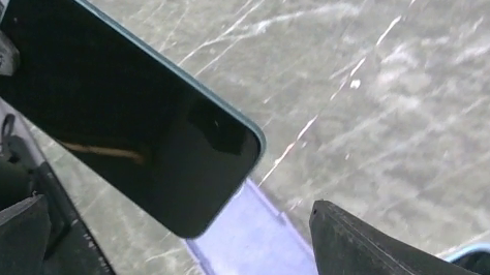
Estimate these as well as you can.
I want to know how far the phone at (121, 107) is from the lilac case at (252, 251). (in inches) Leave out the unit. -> 6.8
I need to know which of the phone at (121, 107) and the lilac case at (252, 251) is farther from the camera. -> lilac case
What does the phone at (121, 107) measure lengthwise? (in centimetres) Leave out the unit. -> 14.5
